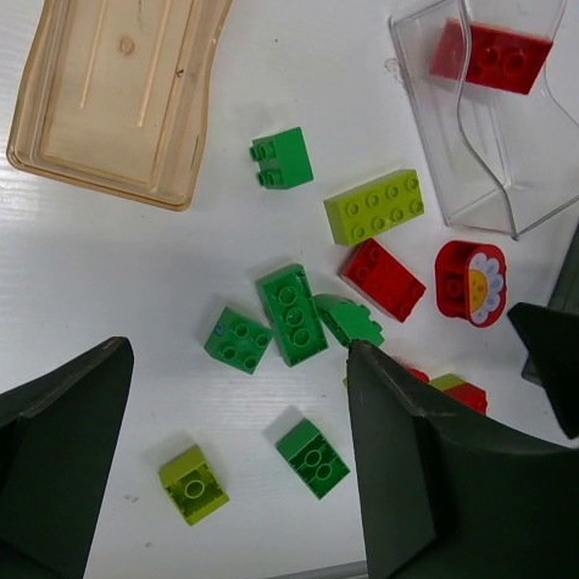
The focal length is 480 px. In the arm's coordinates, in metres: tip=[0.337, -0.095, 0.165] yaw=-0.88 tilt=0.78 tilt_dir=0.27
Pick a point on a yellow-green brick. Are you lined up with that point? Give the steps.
Yellow-green brick: at (383, 204)
Going straight down, the gripper lands at: (144, 280)
Error right in the image ≈ 0.155 m
Error up in the image ≈ 0.046 m
Image right, in the arm's axes = (cos(yaw), sin(yaw)) = (cos(-0.88), sin(-0.88)) = (0.637, -0.771)
Image up, in the arm's axes = (-sin(yaw), cos(yaw)) = (0.771, 0.637)
Move = error right × image right + error up × image up = 0.155 × (0.637, -0.771) + 0.046 × (0.771, 0.637) = (0.134, -0.090) m
New position = tip + move = (0.337, -0.095) + (0.134, -0.090) = (0.471, -0.185) m
Length of the move = √(0.134² + (-0.090)²) = 0.161 m
Lined up (within 0.02 m)? 0.161 ≥ 0.02, so no
